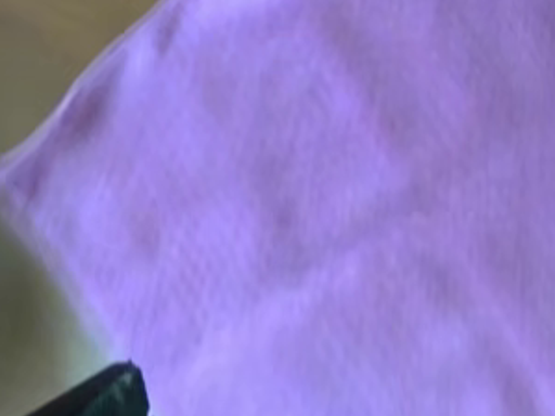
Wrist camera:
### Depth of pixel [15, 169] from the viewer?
Its depth is about 34.8 centimetres.

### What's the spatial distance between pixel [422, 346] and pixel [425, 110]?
The distance is about 10.9 centimetres.

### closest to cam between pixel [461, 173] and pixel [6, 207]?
Pixel [461, 173], it seems.

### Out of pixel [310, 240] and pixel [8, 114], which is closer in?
It's pixel [310, 240].

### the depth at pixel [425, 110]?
Estimated at 27.1 centimetres.

